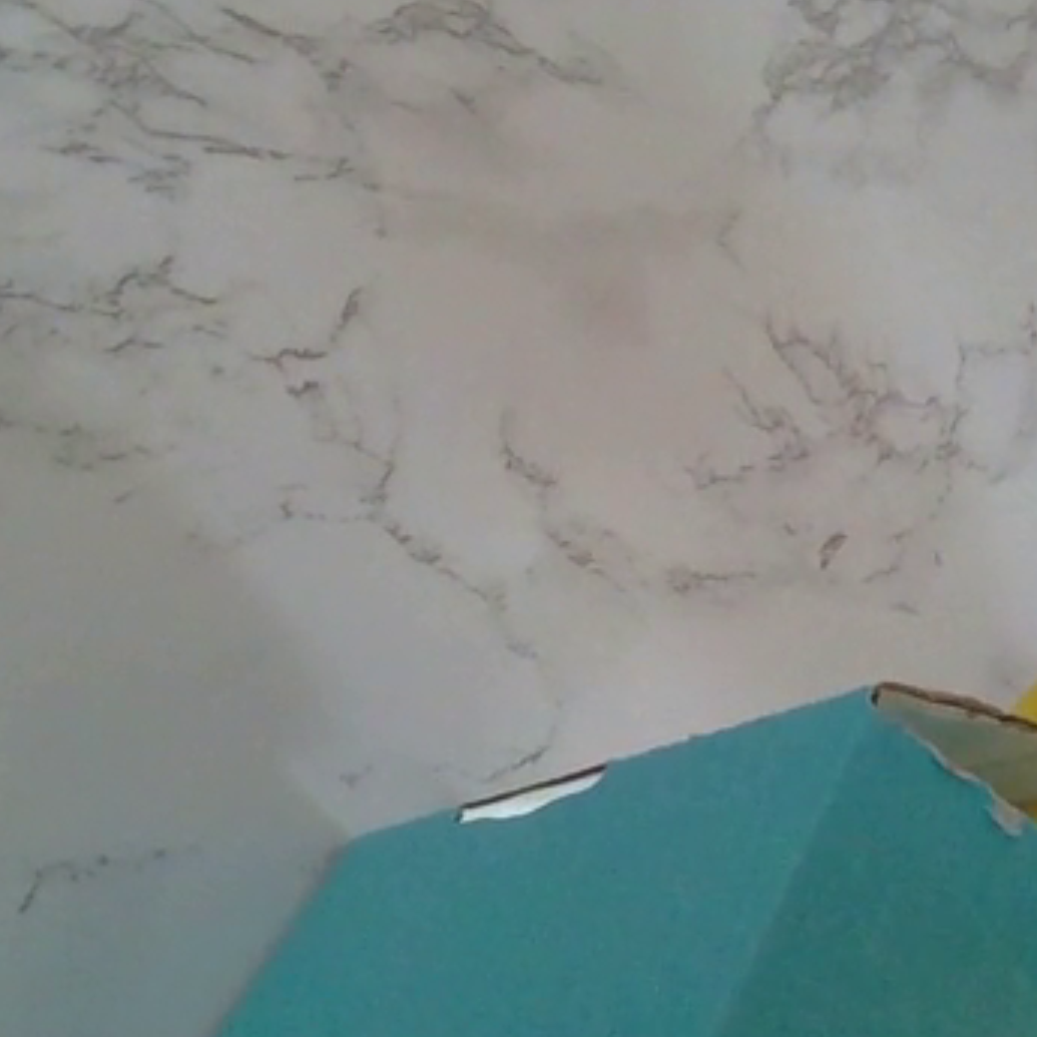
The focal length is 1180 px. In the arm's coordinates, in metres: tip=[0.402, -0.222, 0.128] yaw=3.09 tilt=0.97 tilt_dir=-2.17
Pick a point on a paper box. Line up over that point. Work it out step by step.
Paper box: at (701, 1032)
Where the gripper would land: (76, 918)
Error right in the image ~ 0.009 m
Error up in the image ~ -0.006 m
Image right, in the arm's axes = (cos(yaw), sin(yaw)) = (cos(3.09), sin(3.09)) = (-0.999, 0.052)
Image up, in the arm's axes = (-sin(yaw), cos(yaw)) = (-0.052, -0.999)
Move = error right * image right + error up * image up = 0.009 * (-0.999, 0.052) + (-0.006) * (-0.052, -0.999) = (-0.009, 0.006) m
New position = tip + move = (0.402, -0.222) + (-0.009, 0.006) = (0.393, -0.216) m
Length of the move = sqrt((-0.009)**2 + 0.006**2) = 0.011 m
Lined up already (within 0.02 m)? 0.011 < 0.02, so yes
